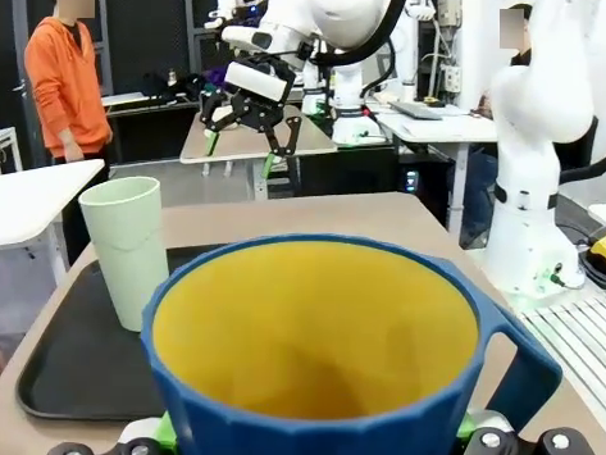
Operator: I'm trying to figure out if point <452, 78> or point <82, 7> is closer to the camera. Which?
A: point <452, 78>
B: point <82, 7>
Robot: B
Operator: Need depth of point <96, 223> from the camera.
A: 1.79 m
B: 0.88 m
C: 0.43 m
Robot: C
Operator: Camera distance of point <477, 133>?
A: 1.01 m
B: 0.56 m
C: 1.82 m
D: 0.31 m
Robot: C
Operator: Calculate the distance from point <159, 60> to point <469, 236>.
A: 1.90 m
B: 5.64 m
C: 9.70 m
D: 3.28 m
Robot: D
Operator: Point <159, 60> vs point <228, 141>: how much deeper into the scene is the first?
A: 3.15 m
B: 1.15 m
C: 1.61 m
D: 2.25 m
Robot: D
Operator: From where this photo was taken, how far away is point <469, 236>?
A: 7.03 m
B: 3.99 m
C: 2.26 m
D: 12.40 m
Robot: C
